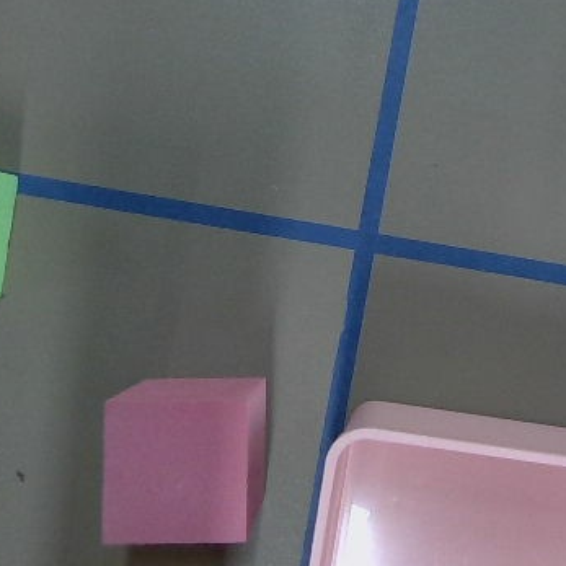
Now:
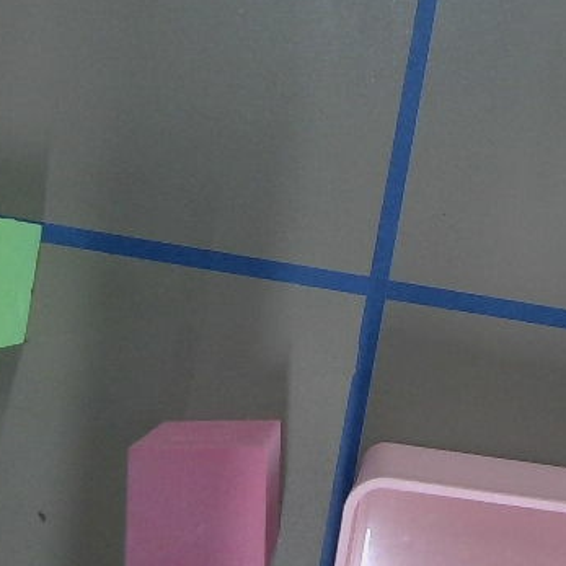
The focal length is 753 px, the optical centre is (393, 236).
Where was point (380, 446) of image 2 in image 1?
[368, 404]
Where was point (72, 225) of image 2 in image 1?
[50, 176]
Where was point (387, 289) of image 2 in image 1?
[376, 243]
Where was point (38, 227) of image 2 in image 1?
[14, 178]
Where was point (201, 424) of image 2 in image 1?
[184, 382]
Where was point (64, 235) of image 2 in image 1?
[42, 186]
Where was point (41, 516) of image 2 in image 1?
[20, 476]
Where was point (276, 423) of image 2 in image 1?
[261, 380]
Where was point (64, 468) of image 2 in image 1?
[43, 428]
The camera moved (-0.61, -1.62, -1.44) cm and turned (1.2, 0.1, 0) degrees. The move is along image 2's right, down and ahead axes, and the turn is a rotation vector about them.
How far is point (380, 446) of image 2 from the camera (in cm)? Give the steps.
Match in image 1: (368, 404)
Lens distortion: small
With the camera's turn undone = (368, 404) rotated by (-1.2, -0.1, 0) degrees = (367, 421)
Parallax in y = 421 - 446 = -25 px
Pixels from centre = 421 - 236 = 185 px
Depth = (focal length * move down - pixels from centre * move ahead) / parallax = (753 * (-1.62) - 185 * (-1.44)) / (-25) = (-1219.86 - (-266.4)) / (-25) = -953.46 / (-25) = 38.1 cm
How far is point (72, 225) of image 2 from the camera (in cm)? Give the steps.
Match in image 1: (50, 176)
Lens distortion: small
With the camera's turn undone = (50, 176) rotated by (-1.2, -0.1, 0) degrees = (49, 192)
Parallax in y = 192 - 225 = -33 px
Pixels from centre = 192 - 236 = -44 px
Depth = (focal length * move down - pixels from centre * move ahead) / parallax = (753 * (-1.62) - (-44) * (-1.44)) / (-33) = (-1219.86 - 63.36) / (-33) = -1283.22 / (-33) = 38.9 cm
